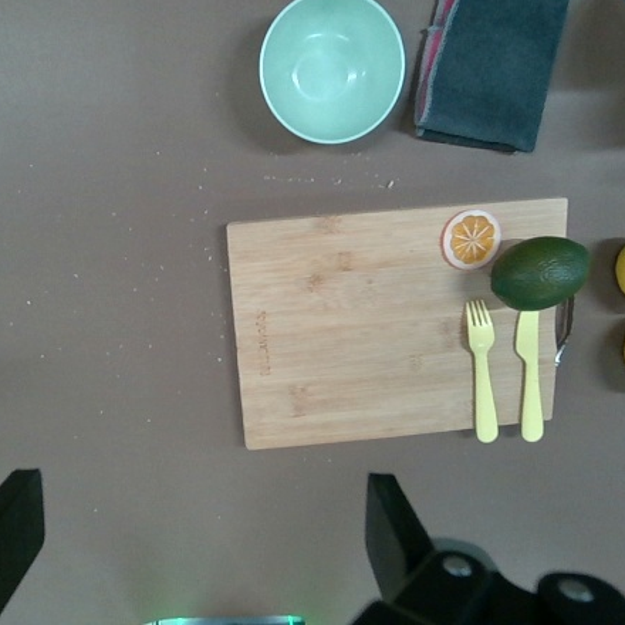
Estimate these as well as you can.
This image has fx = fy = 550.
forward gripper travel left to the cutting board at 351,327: 38 centimeters
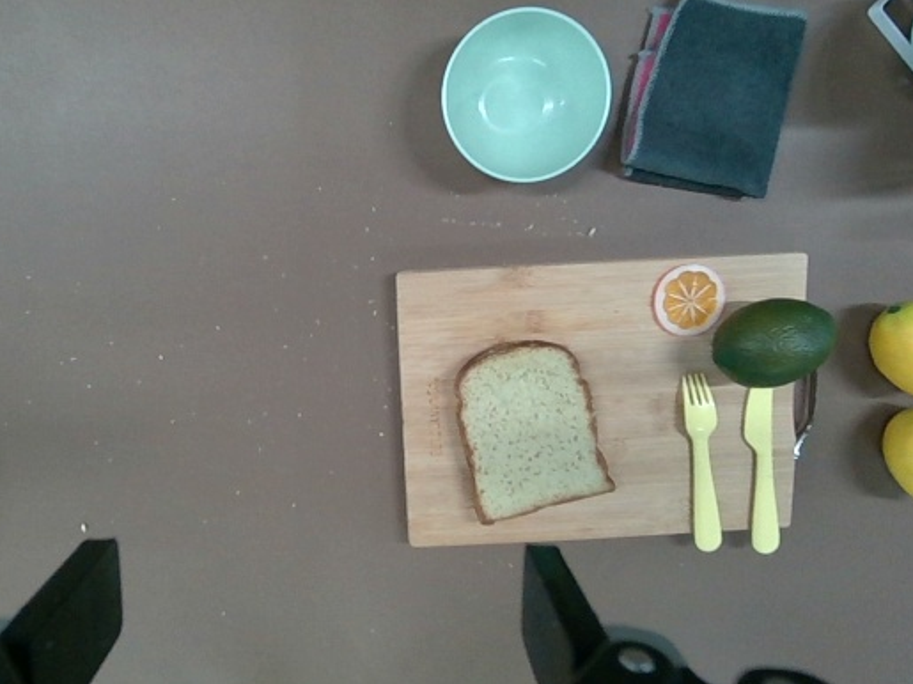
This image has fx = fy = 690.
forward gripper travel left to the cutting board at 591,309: 39 centimeters
